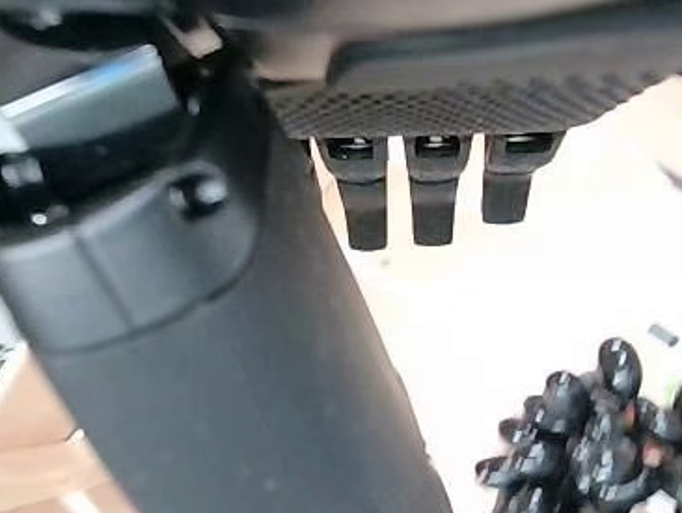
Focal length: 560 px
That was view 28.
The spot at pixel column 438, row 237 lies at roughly 0.168 meters from the camera.
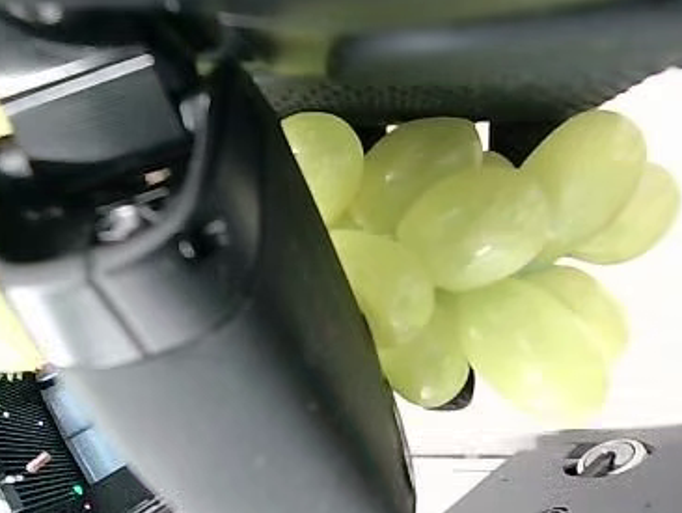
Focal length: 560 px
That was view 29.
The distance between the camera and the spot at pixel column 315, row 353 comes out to 0.065 meters.
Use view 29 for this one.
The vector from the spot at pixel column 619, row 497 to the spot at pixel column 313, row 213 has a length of 1.014 meters.
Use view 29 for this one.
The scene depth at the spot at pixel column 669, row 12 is 0.055 meters.
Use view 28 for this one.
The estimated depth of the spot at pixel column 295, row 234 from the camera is 0.064 meters.
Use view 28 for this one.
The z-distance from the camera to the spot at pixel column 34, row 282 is 0.053 meters.
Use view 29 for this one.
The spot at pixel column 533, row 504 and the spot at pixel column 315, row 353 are 1.142 meters apart.
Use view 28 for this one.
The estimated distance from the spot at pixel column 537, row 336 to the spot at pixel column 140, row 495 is 0.230 meters.
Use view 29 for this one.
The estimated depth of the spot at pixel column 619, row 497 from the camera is 0.879 meters.
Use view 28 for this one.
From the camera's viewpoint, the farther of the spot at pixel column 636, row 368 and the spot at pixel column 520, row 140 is the spot at pixel column 636, row 368.
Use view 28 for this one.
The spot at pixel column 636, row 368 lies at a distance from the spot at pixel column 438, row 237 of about 0.132 meters.
